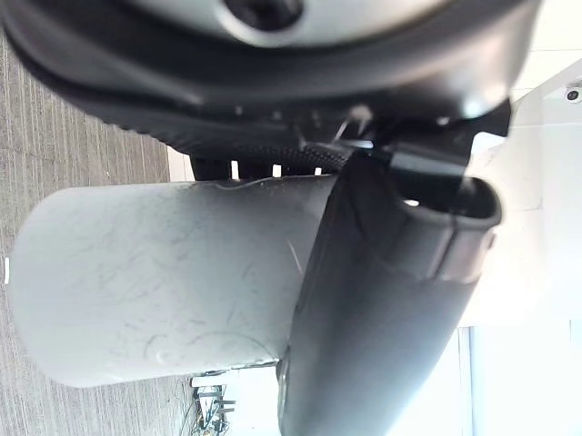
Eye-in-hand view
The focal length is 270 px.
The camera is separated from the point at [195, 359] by 3.3 in.
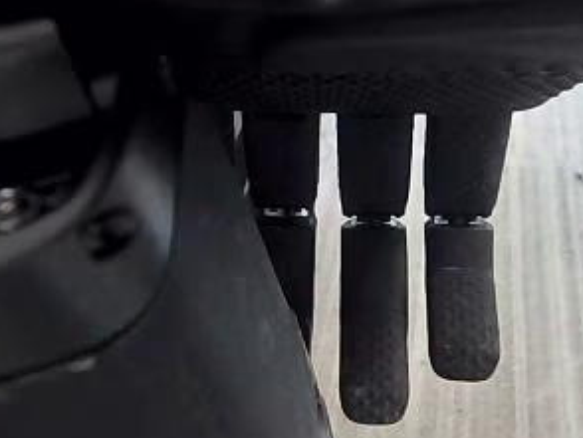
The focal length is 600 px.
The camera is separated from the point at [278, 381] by 3.3 in.
